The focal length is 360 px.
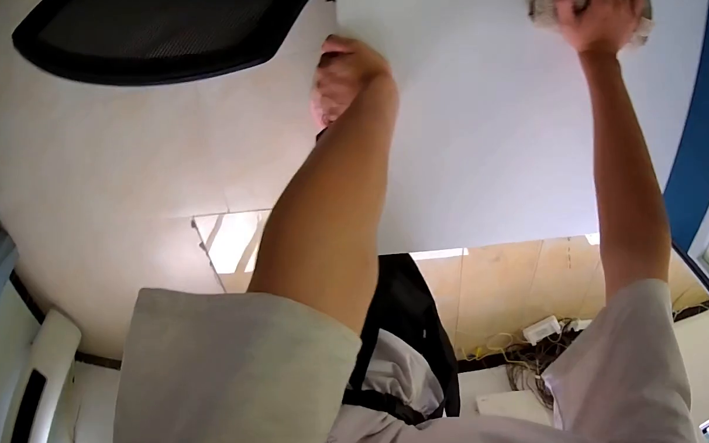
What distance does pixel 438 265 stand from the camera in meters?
1.721

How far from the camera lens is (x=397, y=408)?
470mm

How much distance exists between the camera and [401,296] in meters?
0.701

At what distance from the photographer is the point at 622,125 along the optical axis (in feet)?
1.022

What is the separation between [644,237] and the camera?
266 mm

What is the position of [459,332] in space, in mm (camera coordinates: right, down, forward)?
(613, 683, 2050)

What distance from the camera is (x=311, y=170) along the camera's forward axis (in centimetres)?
23.3

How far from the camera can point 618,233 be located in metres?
0.285

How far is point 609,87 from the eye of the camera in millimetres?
328

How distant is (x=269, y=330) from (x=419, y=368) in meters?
0.451

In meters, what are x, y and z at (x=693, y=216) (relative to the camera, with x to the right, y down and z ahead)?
(0.600, -0.004, 0.435)

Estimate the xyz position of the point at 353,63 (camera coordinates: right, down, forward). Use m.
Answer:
(-0.008, -0.188, 0.405)

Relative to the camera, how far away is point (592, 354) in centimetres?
26.1
